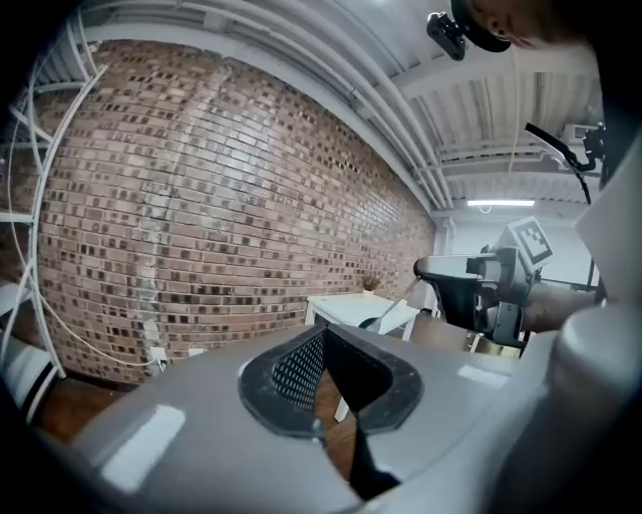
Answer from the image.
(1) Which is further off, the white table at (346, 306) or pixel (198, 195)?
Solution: the white table at (346, 306)
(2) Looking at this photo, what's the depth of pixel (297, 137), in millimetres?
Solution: approximately 929 mm
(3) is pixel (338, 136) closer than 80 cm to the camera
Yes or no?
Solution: no
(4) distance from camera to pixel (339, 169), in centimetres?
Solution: approximately 120.7 cm
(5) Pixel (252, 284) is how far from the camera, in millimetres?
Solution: approximately 868 mm
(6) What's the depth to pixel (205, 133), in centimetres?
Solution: approximately 57.8 cm
